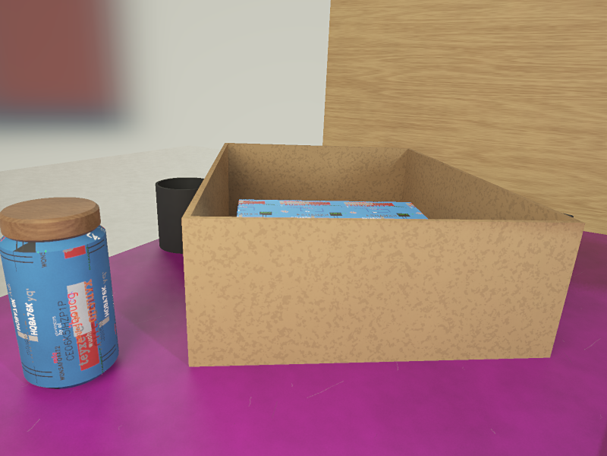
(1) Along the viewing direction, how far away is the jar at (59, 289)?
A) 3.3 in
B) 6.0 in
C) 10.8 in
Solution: C
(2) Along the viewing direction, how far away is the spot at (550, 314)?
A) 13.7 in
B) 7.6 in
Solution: A
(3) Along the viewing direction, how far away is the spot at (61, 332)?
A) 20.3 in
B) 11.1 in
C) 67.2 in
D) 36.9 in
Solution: B
